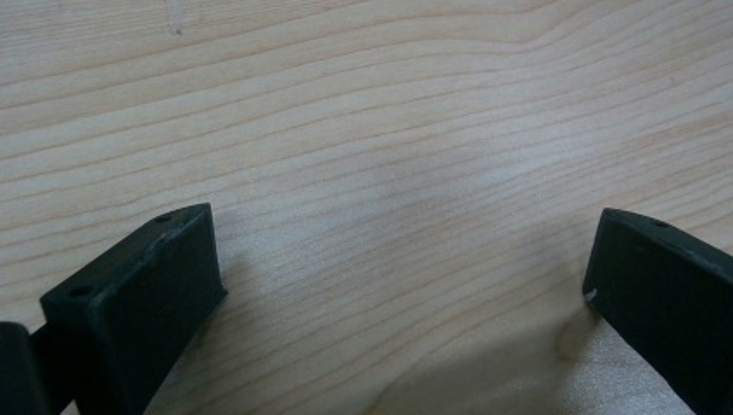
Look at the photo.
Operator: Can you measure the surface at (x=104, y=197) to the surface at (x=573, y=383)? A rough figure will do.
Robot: That's roughly 5 inches.
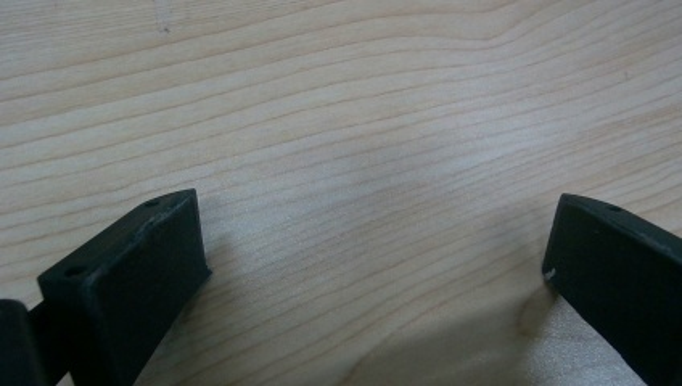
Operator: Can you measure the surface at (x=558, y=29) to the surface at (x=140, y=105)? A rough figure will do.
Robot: That's roughly 6 inches.
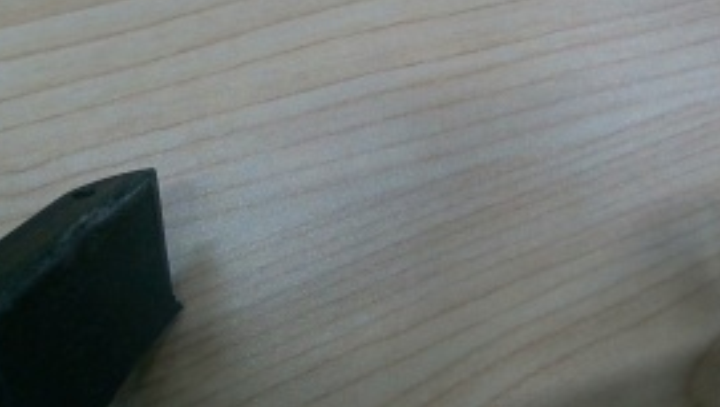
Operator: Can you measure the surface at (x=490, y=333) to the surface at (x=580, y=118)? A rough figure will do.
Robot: That's roughly 2 inches.
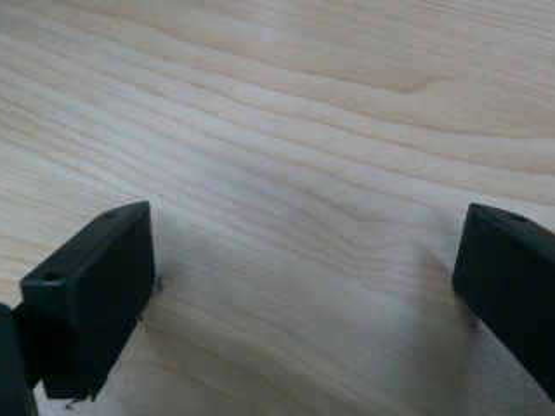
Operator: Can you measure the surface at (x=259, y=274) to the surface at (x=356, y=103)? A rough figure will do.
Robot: That's roughly 3 inches.
